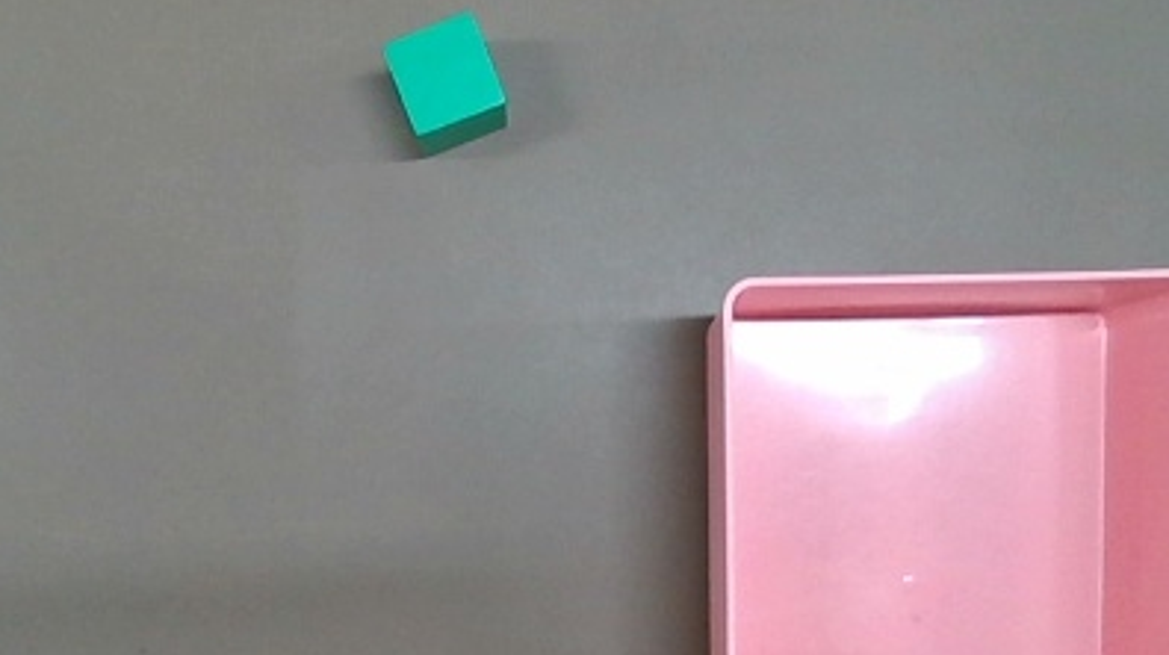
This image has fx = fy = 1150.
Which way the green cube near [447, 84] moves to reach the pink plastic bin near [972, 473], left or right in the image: right.
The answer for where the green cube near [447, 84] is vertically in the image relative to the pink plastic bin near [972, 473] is up.
